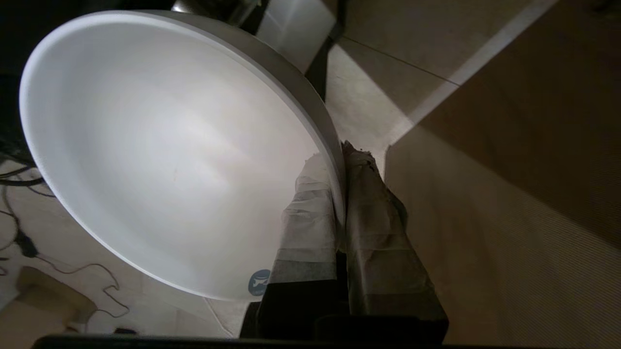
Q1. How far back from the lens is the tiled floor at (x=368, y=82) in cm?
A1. Approximately 65.2 cm.

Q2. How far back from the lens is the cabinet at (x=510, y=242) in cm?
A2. Approximately 28.1 cm.

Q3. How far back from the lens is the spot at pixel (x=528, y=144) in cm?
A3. Approximately 34.0 cm.

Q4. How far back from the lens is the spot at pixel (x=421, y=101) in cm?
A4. Approximately 65.2 cm.

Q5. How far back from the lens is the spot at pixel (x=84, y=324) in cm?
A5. Approximately 144.9 cm.

